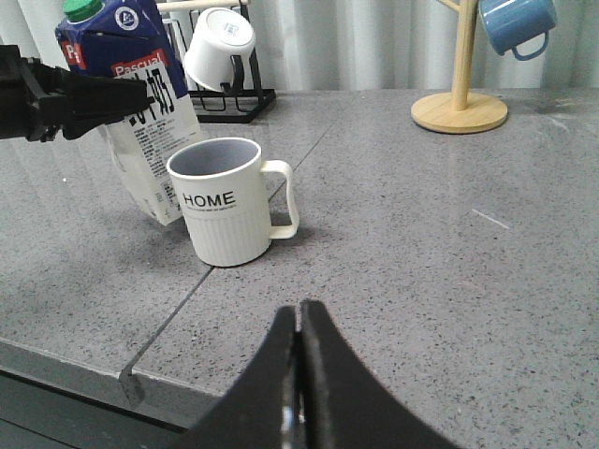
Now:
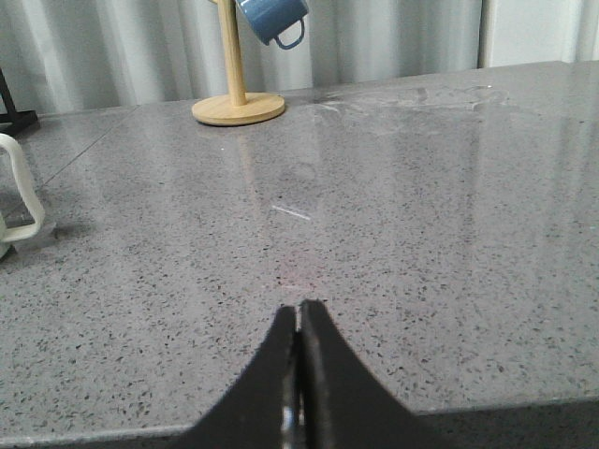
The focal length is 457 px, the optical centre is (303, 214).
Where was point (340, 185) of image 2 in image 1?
[560, 238]
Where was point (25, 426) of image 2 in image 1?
hidden
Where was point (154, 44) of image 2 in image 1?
[384, 34]
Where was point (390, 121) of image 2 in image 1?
out of view
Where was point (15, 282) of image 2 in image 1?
[278, 275]
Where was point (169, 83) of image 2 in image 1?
[390, 72]
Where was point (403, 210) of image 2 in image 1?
out of view
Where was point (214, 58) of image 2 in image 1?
[440, 51]
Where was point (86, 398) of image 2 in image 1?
hidden
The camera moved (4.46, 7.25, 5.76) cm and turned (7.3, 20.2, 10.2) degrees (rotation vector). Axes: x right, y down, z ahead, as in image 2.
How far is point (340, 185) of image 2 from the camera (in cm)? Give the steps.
Same point in image 1: (560, 238)
Lens distortion: small
With the camera's turn undone = (560, 238) rotated by (-7.3, -20.2, -10.2) degrees = (383, 263)
Shift in y = 263 − 185 = 78 px
Pixels from centre = 263 − 214 = 49 px
Depth = (focal length × move down − pixels from centre × move ahead) ÷ shift = (457 × 7.25 − 49 × 5.76) ÷ 78 = (3313.25 − 282.24) ÷ 78 = 3031.01 ÷ 78 = 38.9 cm
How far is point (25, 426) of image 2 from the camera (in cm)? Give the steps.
Same point in image 1: hidden, so can't triangulate
Estimated depth ≈ 18.9 cm
